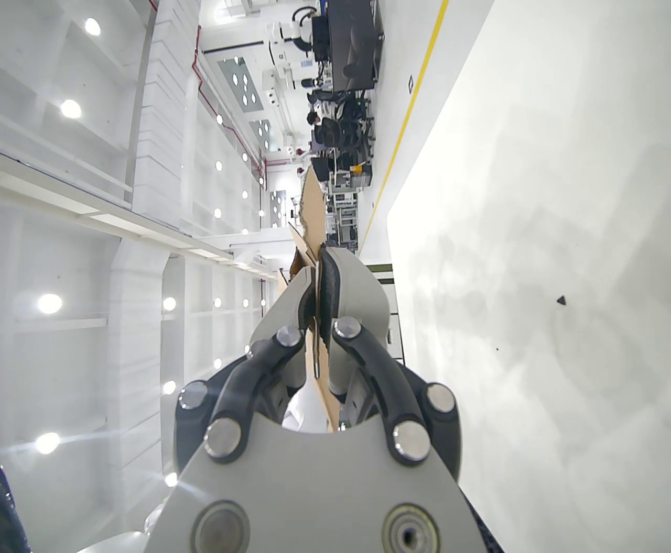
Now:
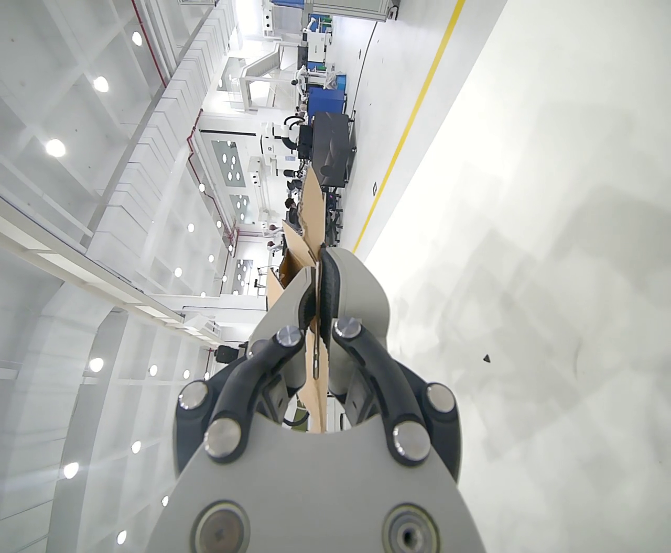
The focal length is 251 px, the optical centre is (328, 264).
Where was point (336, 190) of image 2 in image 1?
[365, 94]
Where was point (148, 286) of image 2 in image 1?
[194, 230]
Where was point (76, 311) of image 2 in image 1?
[140, 261]
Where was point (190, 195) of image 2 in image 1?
[210, 130]
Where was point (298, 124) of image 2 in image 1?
[309, 17]
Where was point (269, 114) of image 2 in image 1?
[274, 12]
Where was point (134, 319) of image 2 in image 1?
[191, 261]
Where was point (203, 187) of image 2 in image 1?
[221, 118]
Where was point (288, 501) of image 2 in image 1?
on the gripper
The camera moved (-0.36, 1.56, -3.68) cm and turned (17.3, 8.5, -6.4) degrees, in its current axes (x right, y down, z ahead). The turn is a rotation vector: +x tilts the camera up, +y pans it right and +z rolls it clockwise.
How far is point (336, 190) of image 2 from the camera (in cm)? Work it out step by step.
Match in image 1: (365, 94)
Lens distortion: small
With the camera's turn undone = (365, 94) rotated by (-17.3, -8.5, 6.4) degrees = (337, 192)
Disparity in y = 192 - 190 = 2 px, too small to triangulate
Depth ~ 396.9 cm
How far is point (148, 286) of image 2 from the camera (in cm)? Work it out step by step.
Match in image 1: (194, 230)
Lens distortion: small
With the camera's turn undone = (194, 230) rotated by (-17.3, -8.5, 6.4) degrees = (143, 288)
Disparity in x = 143 - 148 = -5 px, too small to triangulate
Depth ~ 503.0 cm
